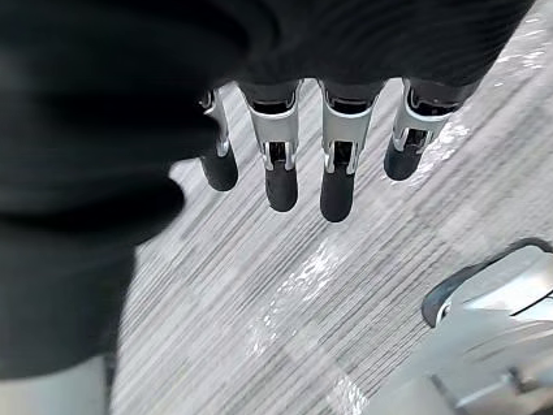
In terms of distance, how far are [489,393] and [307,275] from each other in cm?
44.9

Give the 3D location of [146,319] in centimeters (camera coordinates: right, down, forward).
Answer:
(-25.0, 21.7, 77.2)

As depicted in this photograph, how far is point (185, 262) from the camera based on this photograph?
0.731m

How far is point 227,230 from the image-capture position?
2.264 ft

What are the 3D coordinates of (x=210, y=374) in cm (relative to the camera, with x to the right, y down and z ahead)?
(-11.7, 29.6, 69.7)

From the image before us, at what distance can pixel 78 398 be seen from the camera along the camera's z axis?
0.232ft

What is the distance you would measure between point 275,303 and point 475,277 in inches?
12.19

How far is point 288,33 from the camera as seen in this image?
63mm

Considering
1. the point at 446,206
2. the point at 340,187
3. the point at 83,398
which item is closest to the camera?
the point at 83,398

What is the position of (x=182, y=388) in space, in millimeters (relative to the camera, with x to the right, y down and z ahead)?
(-172, 334, 725)

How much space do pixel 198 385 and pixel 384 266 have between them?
1.337 feet

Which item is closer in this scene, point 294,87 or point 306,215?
point 294,87

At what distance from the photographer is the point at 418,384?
205 mm

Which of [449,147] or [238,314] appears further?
[238,314]

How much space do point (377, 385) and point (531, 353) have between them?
417 millimetres

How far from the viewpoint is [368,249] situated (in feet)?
1.875

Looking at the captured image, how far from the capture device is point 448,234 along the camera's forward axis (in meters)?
0.521

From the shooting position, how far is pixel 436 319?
0.506 m

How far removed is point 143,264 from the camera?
0.775 meters

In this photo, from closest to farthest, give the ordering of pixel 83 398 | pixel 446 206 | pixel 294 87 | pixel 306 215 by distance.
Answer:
1. pixel 83 398
2. pixel 294 87
3. pixel 446 206
4. pixel 306 215

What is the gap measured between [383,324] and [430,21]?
21.76 inches

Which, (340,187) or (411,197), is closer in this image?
(340,187)

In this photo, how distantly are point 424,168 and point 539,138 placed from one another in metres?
0.142
